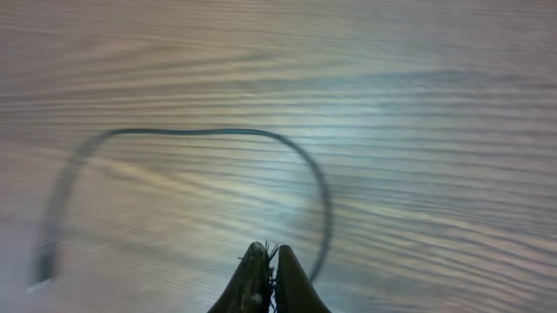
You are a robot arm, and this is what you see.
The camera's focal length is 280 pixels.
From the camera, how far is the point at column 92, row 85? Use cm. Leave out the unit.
28.6

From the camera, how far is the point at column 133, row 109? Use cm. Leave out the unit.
27.6

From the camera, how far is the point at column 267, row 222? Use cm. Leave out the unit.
24.6

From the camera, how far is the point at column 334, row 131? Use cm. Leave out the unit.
24.1

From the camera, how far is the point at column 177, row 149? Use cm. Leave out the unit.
26.5

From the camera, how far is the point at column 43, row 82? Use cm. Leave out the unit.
29.7

